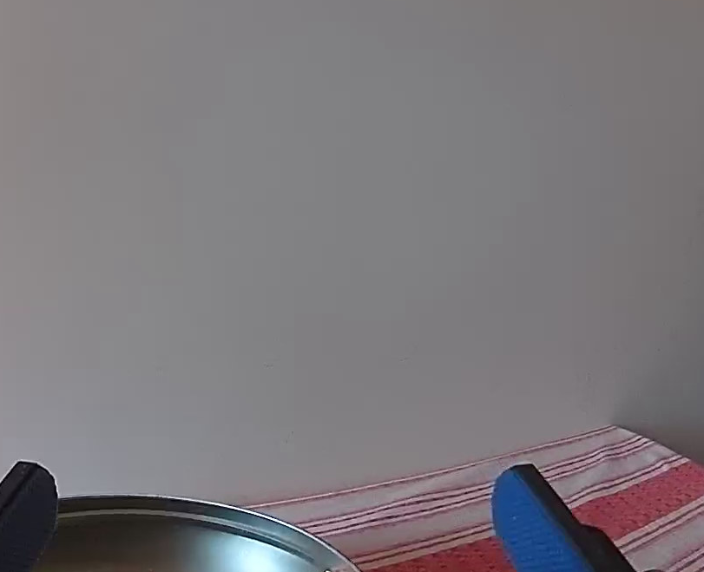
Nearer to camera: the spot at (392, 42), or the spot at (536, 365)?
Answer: The spot at (392, 42) sits closer.
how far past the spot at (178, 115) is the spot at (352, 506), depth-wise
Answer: The spot at (352, 506) sits 7.7 cm further back.
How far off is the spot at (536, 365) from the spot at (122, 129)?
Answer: Estimated: 38.9 cm.
